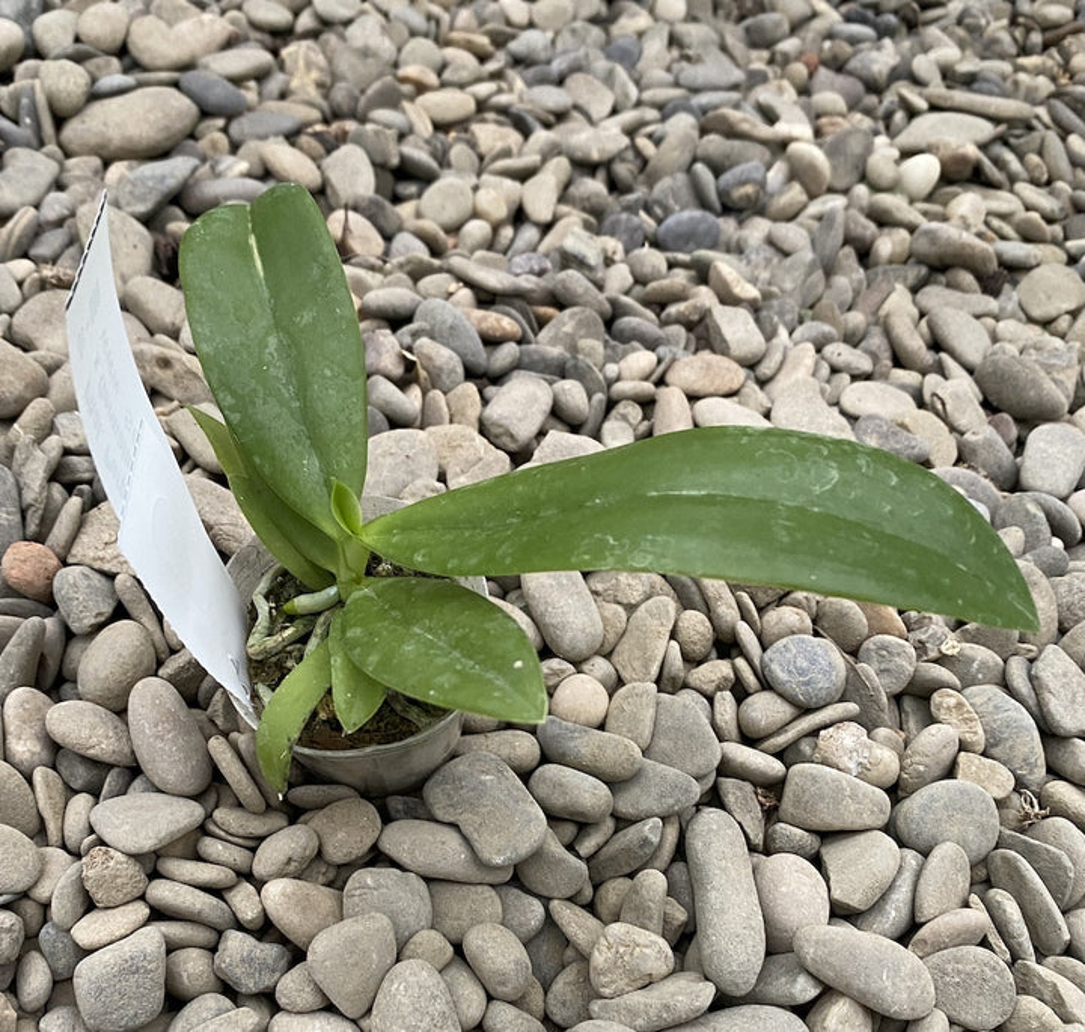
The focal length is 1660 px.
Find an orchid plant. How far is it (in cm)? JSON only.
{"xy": [517, 516], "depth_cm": 41.9}
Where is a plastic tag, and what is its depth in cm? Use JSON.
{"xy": [151, 478], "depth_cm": 40.3}
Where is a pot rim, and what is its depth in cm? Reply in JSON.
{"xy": [386, 744], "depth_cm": 44.9}
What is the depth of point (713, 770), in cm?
49.5
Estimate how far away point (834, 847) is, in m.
0.486
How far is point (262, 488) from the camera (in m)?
0.469
